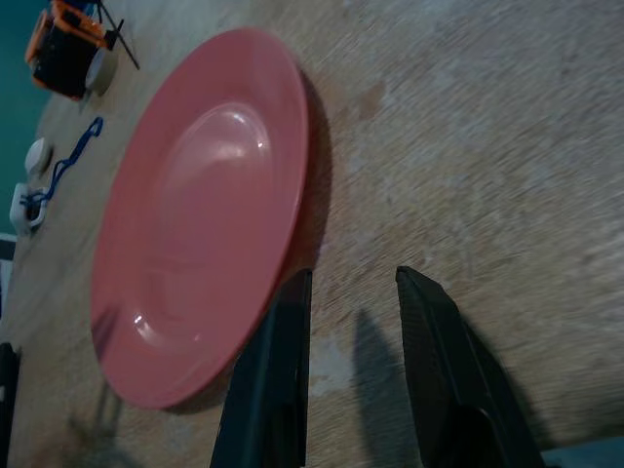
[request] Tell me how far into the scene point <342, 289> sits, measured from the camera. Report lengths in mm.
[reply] 149
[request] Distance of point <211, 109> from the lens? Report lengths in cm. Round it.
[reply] 25
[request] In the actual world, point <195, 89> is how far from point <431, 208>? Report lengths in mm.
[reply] 183
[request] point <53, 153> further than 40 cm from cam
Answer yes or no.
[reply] Yes.
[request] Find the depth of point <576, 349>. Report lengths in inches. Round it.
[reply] 4
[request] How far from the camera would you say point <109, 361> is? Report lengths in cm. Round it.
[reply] 23
